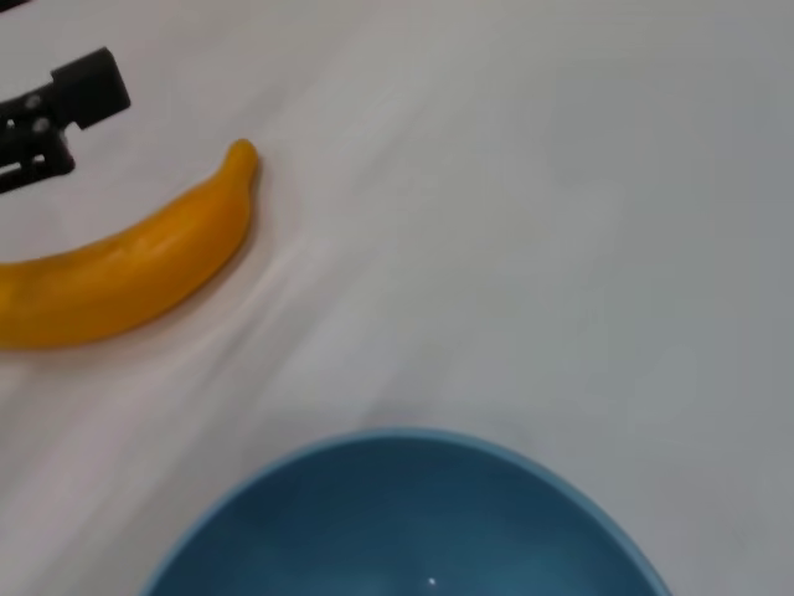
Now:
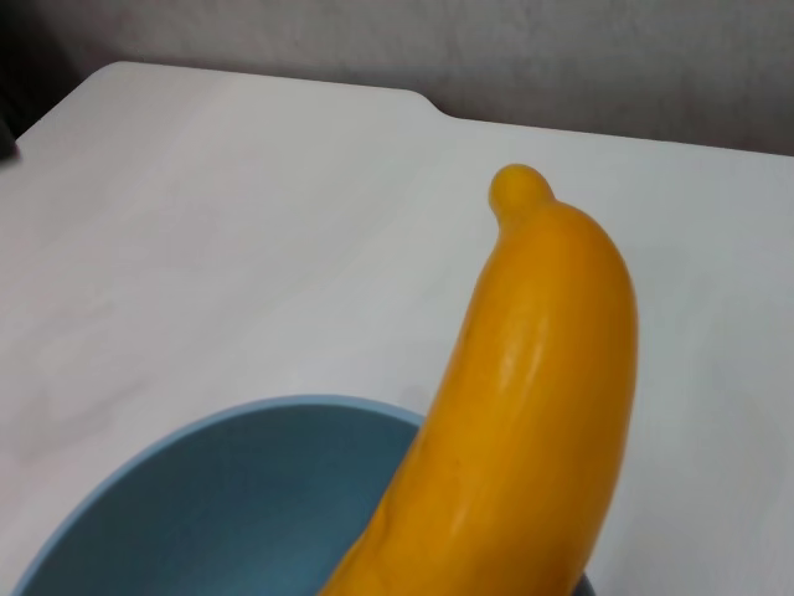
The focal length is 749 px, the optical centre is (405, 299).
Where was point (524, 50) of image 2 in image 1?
out of view
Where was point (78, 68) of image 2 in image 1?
out of view
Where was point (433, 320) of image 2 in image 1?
[566, 36]
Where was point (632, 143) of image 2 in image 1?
out of view
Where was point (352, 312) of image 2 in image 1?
[462, 27]
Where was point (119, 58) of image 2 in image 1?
out of view
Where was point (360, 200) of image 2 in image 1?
out of view
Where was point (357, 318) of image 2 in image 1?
[469, 34]
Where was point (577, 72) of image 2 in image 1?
out of view
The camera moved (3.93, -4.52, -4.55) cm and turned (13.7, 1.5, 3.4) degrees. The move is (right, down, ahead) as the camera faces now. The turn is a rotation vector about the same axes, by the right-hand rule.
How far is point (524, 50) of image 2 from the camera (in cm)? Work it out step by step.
Same point in image 1: out of view, so can't triangulate
Depth ≈ 45.9 cm
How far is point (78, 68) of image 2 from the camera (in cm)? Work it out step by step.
Same point in image 1: out of view, so can't triangulate
Depth ≈ 78.2 cm
